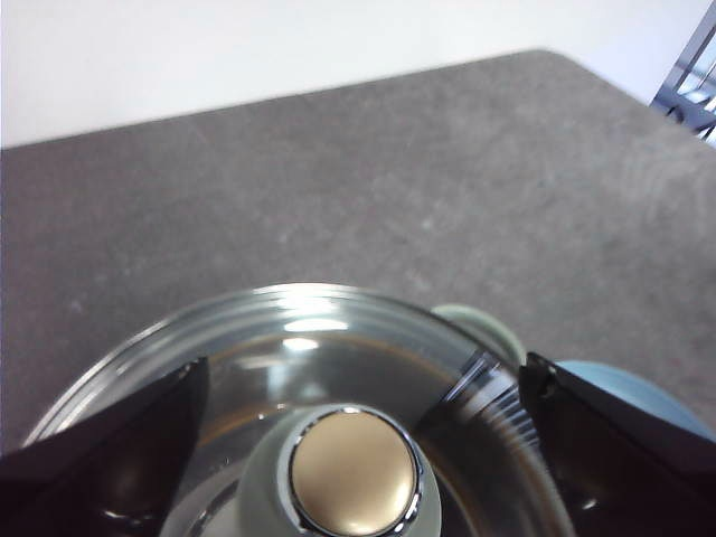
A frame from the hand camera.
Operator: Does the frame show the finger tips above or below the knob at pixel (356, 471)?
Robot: Above.
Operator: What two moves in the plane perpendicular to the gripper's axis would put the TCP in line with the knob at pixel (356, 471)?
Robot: Left by 0.1 inches, then down by 1.7 inches.
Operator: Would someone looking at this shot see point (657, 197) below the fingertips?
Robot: No.
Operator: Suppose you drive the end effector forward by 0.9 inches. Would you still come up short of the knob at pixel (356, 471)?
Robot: No.
